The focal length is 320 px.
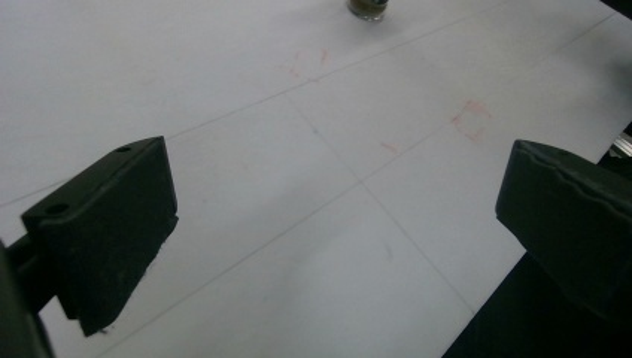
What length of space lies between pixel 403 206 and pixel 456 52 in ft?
0.671

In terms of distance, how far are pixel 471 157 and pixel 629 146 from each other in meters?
0.203

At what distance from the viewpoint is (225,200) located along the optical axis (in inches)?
7.51

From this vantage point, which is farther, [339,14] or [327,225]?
[339,14]

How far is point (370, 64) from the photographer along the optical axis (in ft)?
0.942

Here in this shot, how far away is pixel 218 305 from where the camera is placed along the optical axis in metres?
0.161

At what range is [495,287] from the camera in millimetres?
204

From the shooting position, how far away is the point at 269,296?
0.169 meters

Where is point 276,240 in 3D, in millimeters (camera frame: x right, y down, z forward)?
(-22, 36, 185)

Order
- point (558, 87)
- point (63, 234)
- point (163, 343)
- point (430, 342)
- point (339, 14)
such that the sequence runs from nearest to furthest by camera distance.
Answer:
point (63, 234) < point (163, 343) < point (430, 342) < point (339, 14) < point (558, 87)

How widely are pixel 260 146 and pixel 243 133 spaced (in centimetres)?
1.5

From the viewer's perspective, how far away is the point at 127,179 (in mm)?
66

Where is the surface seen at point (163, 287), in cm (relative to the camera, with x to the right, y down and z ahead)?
(-7.5, 5.4, 15.9)

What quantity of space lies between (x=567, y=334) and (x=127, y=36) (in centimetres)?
36.2

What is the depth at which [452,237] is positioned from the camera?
0.215m

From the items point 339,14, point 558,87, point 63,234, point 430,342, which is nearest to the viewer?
point 63,234

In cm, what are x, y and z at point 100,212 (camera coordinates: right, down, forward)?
(-3.9, 0.6, 5.8)

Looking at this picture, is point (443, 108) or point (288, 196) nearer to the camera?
point (288, 196)

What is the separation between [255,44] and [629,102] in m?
0.418

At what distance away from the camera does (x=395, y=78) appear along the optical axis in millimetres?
286

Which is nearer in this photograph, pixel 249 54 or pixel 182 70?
pixel 182 70

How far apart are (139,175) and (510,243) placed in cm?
23.8

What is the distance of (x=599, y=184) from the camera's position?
6.6 cm
